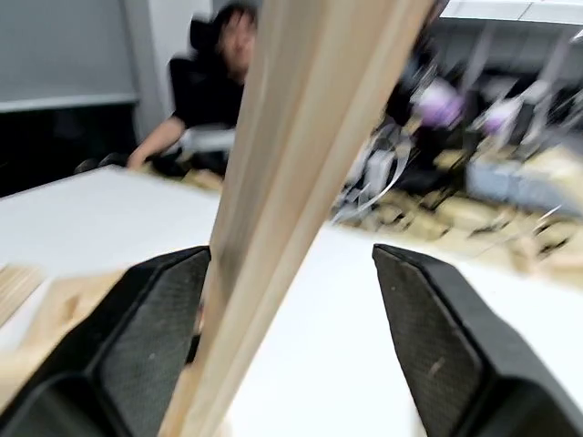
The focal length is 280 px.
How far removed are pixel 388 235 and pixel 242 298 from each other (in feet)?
1.353

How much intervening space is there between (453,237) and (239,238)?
484 millimetres

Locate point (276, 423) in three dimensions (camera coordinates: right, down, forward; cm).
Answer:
(-1.0, 13.4, 19.7)

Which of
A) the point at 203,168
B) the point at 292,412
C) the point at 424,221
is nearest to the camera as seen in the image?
the point at 292,412

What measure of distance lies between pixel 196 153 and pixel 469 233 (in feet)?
2.030

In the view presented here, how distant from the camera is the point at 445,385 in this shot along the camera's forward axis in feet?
0.198

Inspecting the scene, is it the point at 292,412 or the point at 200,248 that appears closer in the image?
the point at 200,248

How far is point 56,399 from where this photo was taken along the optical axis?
47mm

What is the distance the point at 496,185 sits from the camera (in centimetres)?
67.9

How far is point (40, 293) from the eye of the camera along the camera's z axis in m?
0.291

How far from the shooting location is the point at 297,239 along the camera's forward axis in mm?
82

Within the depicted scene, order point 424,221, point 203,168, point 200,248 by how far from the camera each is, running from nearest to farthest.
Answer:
point 200,248 < point 424,221 < point 203,168

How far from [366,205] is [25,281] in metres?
0.471

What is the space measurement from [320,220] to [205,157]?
0.660m

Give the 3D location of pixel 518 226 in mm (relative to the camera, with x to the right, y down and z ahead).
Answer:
(429, -16, 522)

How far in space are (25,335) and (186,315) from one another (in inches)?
9.87

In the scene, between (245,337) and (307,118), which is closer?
(307,118)

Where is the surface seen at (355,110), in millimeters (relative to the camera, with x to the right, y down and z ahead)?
(16, -31, 69)

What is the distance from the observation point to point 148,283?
0.216 feet

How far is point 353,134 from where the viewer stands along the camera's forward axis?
71 millimetres

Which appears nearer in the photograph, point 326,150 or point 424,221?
point 326,150

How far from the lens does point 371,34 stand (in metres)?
0.064

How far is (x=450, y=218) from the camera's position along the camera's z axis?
1.756ft
